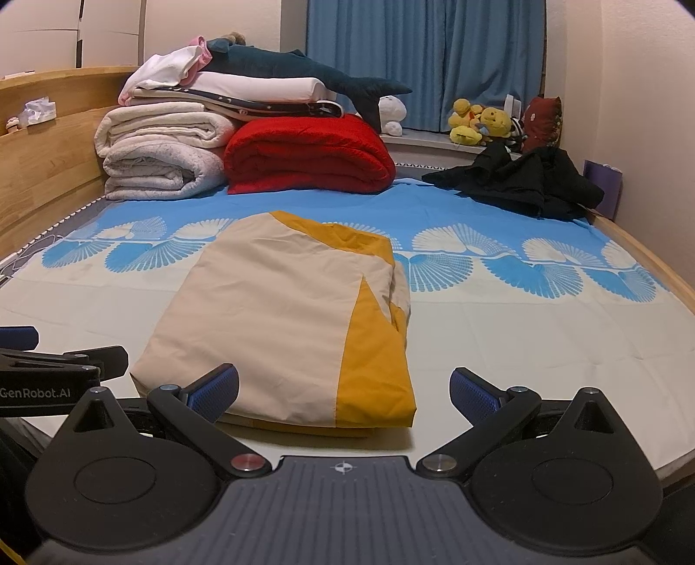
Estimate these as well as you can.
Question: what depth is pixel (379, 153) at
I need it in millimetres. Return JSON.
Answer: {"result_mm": 1000}

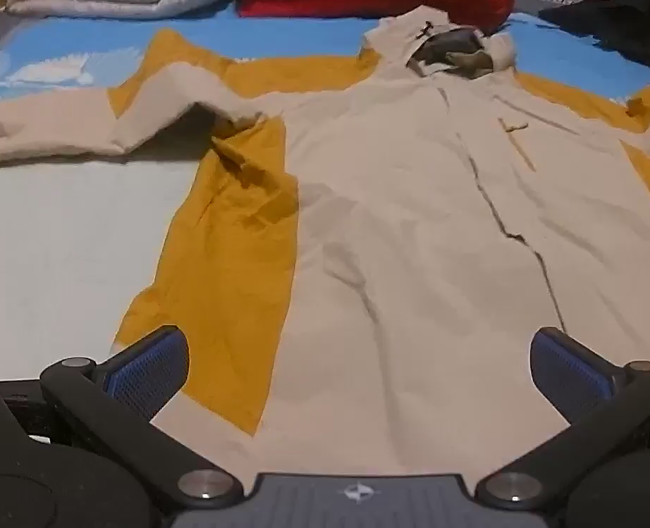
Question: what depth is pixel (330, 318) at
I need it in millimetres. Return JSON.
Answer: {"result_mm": 385}

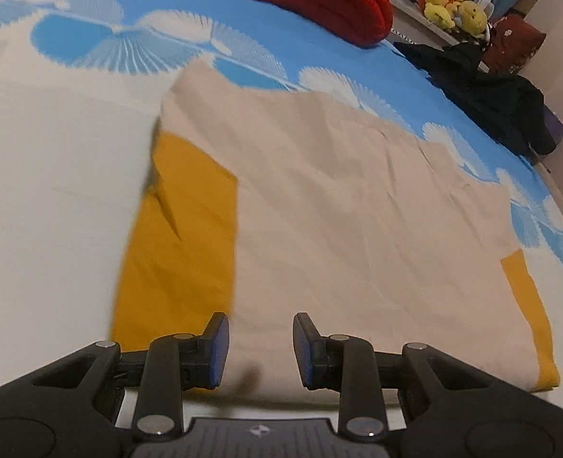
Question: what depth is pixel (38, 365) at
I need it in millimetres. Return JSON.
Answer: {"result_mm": 179}

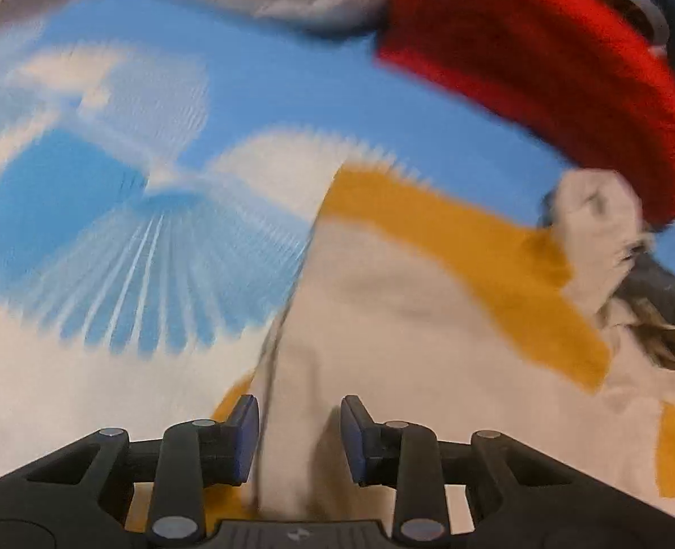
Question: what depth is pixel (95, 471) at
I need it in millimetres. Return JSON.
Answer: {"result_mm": 68}

